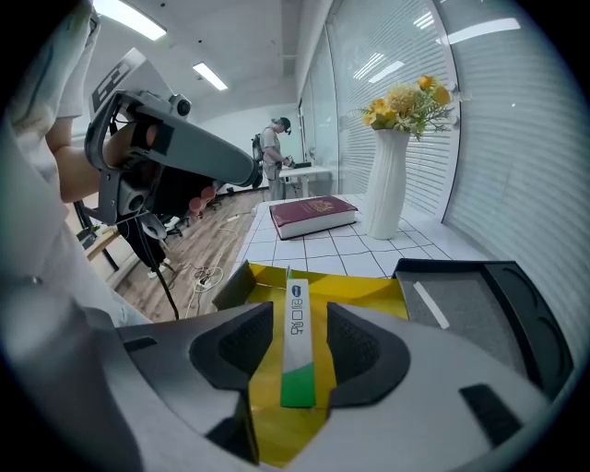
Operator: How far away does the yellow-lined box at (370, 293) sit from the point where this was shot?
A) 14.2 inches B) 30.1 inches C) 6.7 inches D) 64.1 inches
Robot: C
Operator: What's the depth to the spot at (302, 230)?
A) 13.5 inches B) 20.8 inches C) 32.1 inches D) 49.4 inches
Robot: A
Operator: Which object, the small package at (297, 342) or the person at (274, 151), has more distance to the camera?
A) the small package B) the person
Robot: B
